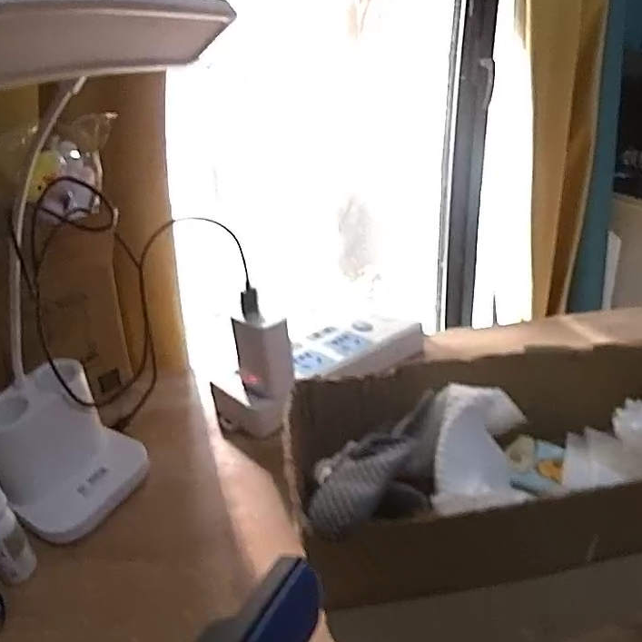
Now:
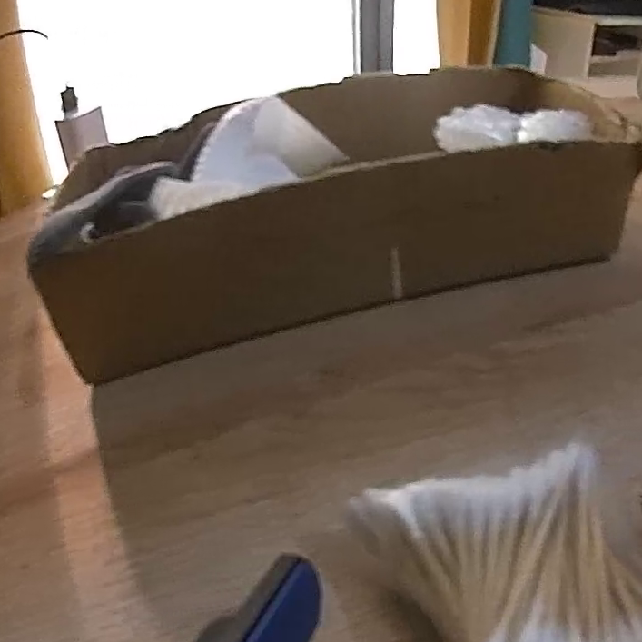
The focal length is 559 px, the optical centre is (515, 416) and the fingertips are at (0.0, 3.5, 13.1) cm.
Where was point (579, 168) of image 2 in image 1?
out of view
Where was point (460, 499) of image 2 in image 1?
out of view
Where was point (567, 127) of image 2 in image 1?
out of view
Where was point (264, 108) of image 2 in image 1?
[491, 402]
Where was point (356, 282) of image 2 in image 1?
[563, 555]
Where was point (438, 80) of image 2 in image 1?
[602, 359]
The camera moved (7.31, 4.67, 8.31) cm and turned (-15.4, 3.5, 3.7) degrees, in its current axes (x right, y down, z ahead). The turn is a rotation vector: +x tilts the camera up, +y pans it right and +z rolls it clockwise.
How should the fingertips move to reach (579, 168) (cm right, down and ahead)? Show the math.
Same point in image 1: out of view, so can't triangulate
Depth by eye ~ 21.0 cm
Right of the camera ~ 2.6 cm
Down from the camera ~ -10.1 cm
Offset = (right, down, depth) - fingertips = (2.6, -10.1, 21.0) - (0.0, 3.5, 13.1) = (2.6, -13.6, 7.9) cm
Between the fingers? no
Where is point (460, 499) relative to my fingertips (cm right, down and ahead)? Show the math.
Same point in image 1: out of view, so can't triangulate
Depth by eye ~ 13.4 cm
Right of the camera = (x - centre x) * depth / focal length = (460 - 515) * 13.4 / 559 = -1.3 cm
Down from the camera = (y - centre y) * depth / focal length = (499 - 416) * 13.4 / 559 = 2.0 cm
Offset = (right, down, depth) - fingertips = (-1.3, 2.0, 13.4) - (0.0, 3.5, 13.1) = (-1.3, -1.5, 0.3) cm
Between the fingers? maybe
